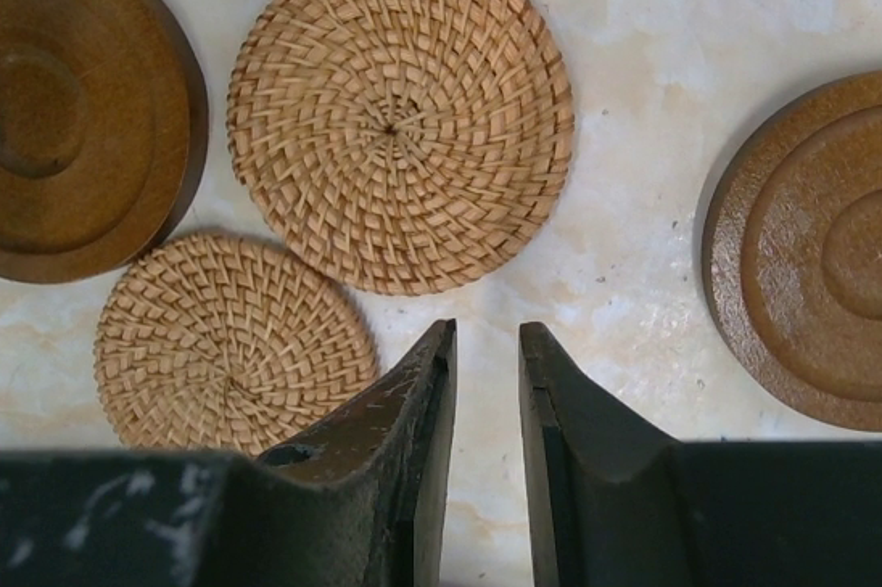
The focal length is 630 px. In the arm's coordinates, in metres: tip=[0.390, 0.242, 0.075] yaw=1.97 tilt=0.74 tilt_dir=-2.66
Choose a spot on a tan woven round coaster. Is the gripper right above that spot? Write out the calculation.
Tan woven round coaster: at (401, 124)
Where the gripper would land: (503, 282)
Offset right in the image ≈ -0.031 m
Offset up in the image ≈ 0.049 m
Image right, in the arm's axes = (cos(yaw), sin(yaw)) = (cos(1.97), sin(1.97)) = (-0.389, 0.921)
Image up, in the arm's axes = (-sin(yaw), cos(yaw)) = (-0.921, -0.389)
Move = offset right × image right + offset up × image up = -0.031 × (-0.389, 0.921) + 0.049 × (-0.921, -0.389) = (-0.033, -0.048) m
Target = tip + move = (0.390, 0.242) + (-0.033, -0.048) = (0.357, 0.194) m
Distance to move = √((-0.033)² + (-0.048)²) = 0.058 m
Lined up (within 0.02 m)? 0.058 ≥ 0.02, so no
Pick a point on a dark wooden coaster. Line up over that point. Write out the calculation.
Dark wooden coaster: at (863, 222)
Where the gripper would land: (503, 282)
Offset right in the image ≈ 0.107 m
Offset up in the image ≈ 0.022 m
Image right, in the arm's axes = (cos(yaw), sin(yaw)) = (cos(1.97), sin(1.97)) = (-0.389, 0.921)
Image up, in the arm's axes = (-sin(yaw), cos(yaw)) = (-0.921, -0.389)
Move = offset right × image right + offset up × image up = 0.107 × (-0.389, 0.921) + 0.022 × (-0.921, -0.389) = (-0.062, 0.090) m
Target = tip + move = (0.390, 0.242) + (-0.062, 0.090) = (0.328, 0.332) m
Distance to move = √((-0.062)² + 0.090²) = 0.109 m
Lined up to begin with (within 0.02 m)? 0.109 ≥ 0.02, so no
